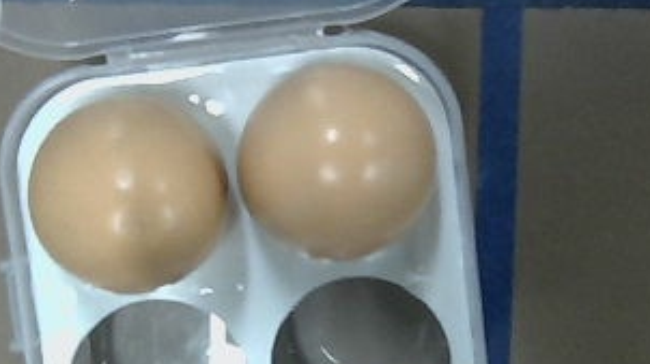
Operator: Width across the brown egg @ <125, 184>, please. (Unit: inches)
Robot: About 1.6 inches, judging by the image.
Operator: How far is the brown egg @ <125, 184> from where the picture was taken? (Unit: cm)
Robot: Around 19.5 centimetres.
